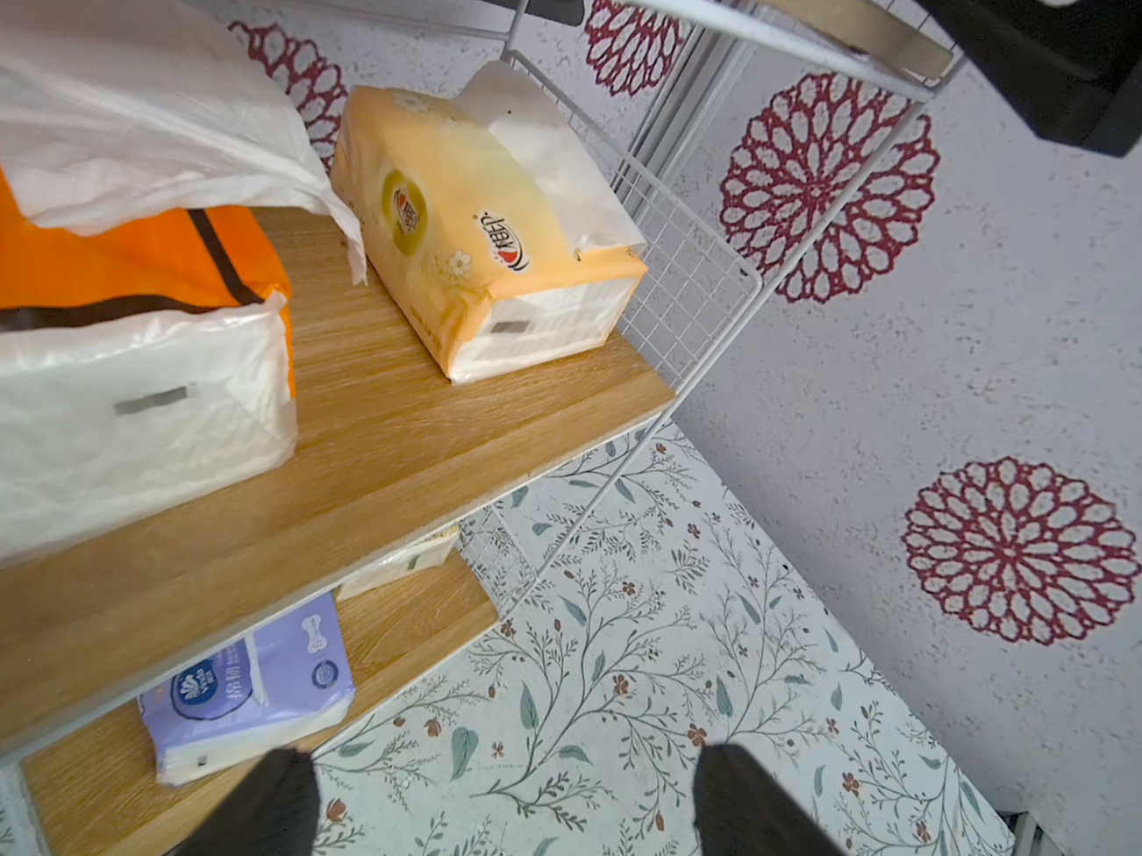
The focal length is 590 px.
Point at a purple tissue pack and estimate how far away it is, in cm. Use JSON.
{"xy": [272, 687], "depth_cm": 32.0}
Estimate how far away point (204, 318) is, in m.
0.130
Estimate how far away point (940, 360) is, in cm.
56.3
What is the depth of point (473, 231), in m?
0.221
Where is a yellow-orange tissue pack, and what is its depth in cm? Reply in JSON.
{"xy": [500, 234], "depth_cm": 22.4}
